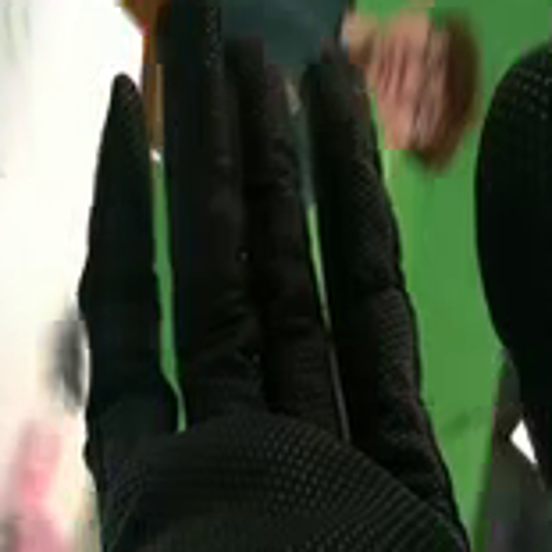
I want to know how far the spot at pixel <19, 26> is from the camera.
224 mm
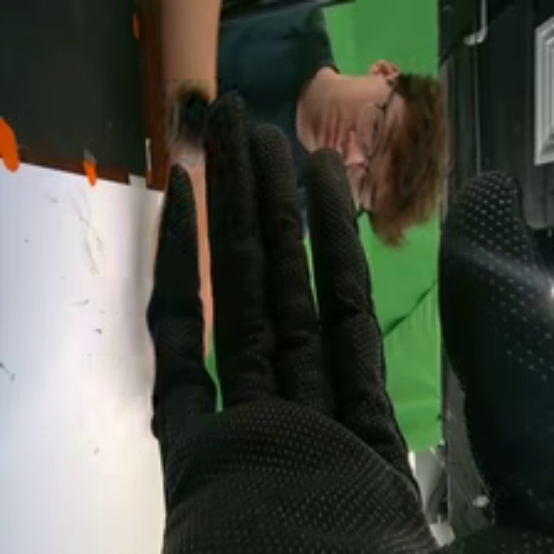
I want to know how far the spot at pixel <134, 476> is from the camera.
317 mm
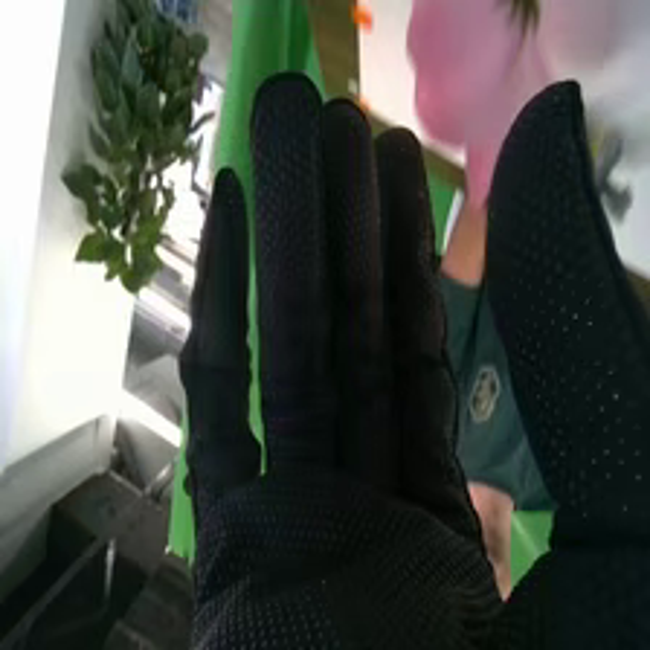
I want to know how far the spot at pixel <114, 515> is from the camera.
2539 mm
